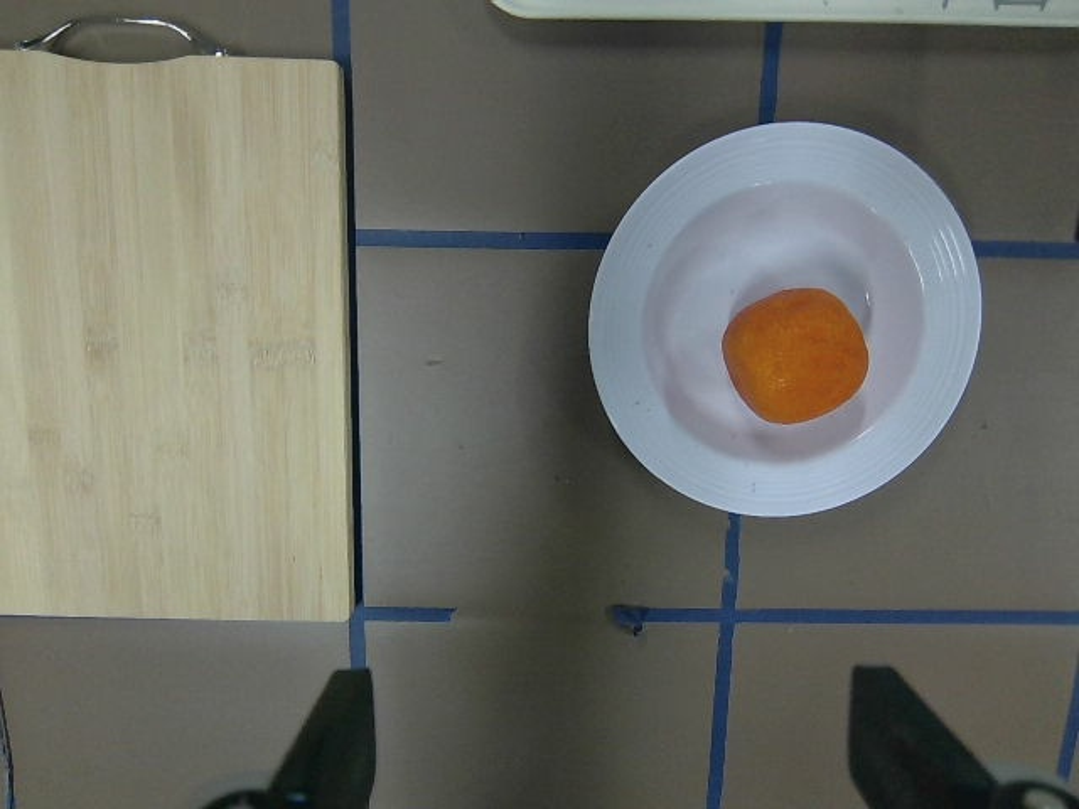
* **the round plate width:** 8.9 in.
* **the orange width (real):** 2.8 in.
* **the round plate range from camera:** 17.5 in.
